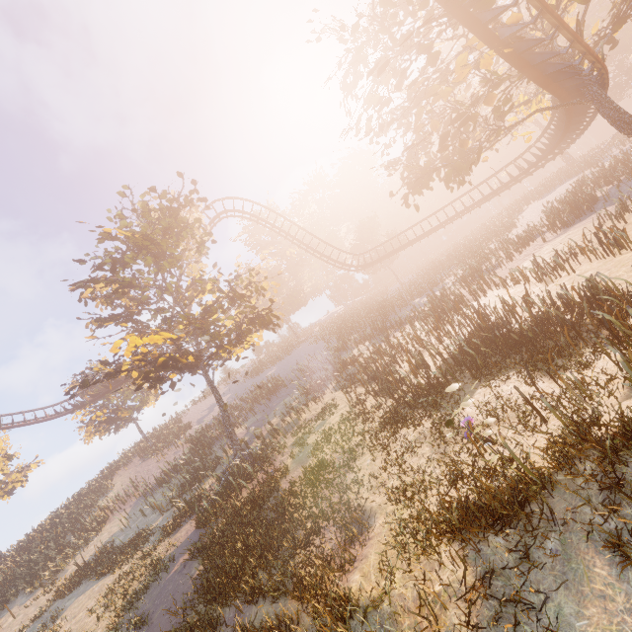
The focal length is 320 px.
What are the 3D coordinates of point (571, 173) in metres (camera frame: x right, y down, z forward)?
(29.96, -16.75, 37.09)

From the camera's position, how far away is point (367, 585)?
6332 mm

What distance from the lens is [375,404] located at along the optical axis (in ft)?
45.9

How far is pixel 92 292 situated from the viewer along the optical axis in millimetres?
17484

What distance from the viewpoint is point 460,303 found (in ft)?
63.1

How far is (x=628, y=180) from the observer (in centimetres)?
2066

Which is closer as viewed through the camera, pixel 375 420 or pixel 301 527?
pixel 301 527

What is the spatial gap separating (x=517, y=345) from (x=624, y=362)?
5.31m

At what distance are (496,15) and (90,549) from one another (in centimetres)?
3476

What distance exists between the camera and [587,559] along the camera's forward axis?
14.7 feet

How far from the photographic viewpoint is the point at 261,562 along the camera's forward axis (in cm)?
884

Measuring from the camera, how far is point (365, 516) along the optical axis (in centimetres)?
869

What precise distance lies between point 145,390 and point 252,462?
84.8 feet

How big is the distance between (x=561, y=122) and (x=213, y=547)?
1174 inches

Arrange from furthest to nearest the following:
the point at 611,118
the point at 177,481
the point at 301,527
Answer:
the point at 177,481
the point at 611,118
the point at 301,527

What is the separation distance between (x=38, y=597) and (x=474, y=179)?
94.6 meters

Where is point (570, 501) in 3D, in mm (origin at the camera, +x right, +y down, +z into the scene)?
(4077, 2969, 5066)

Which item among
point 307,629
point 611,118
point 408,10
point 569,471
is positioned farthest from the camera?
point 408,10

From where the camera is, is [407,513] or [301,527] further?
[301,527]

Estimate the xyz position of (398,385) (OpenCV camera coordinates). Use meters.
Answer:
(3.71, 3.13, 14.21)

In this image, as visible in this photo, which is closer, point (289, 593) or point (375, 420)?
point (289, 593)

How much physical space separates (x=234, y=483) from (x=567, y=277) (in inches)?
697

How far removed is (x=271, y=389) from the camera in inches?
1182
